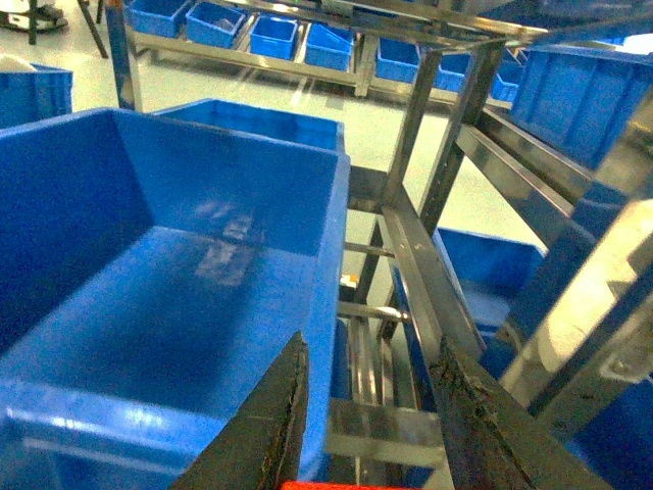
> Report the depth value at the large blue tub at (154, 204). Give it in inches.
The large blue tub at (154, 204) sits about 24.5 inches away.
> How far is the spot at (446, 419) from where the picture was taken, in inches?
Somewhere near 3.5 inches.
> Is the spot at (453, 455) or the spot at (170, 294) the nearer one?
the spot at (453, 455)
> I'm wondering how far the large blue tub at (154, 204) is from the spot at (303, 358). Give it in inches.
23.8 inches or so.
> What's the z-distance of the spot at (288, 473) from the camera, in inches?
Approximately 3.2 inches.
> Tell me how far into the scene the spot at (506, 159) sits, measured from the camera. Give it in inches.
Approximately 25.7 inches.
